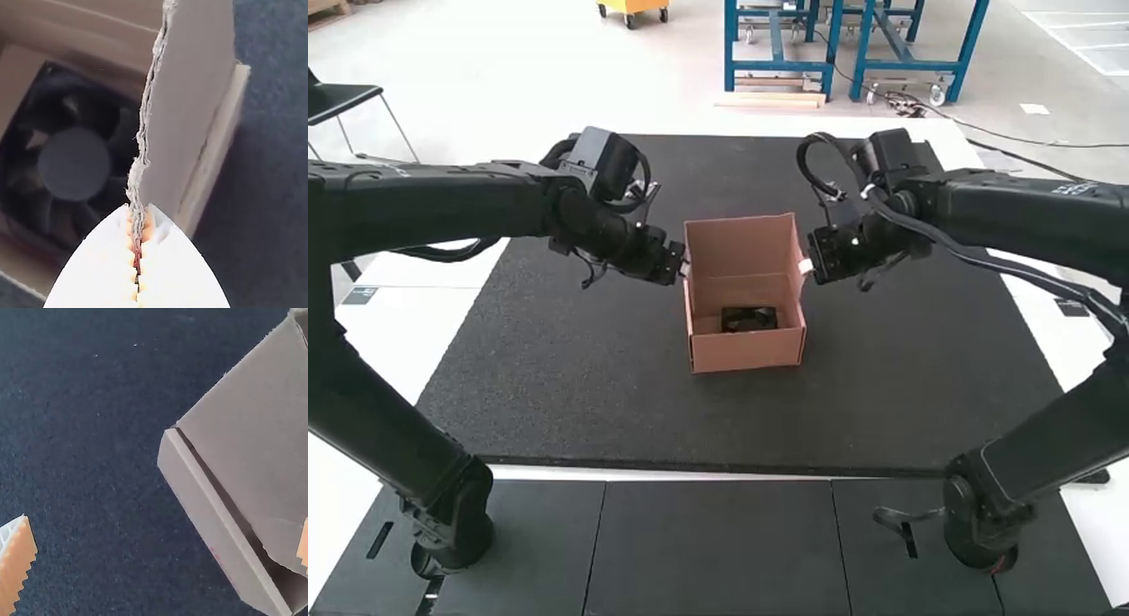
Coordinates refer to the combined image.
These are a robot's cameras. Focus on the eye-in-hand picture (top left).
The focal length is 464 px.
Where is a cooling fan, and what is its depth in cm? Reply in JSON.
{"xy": [72, 168], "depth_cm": 25.1}
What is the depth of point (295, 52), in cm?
28.0
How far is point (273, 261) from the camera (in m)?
0.252
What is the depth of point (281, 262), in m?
0.251
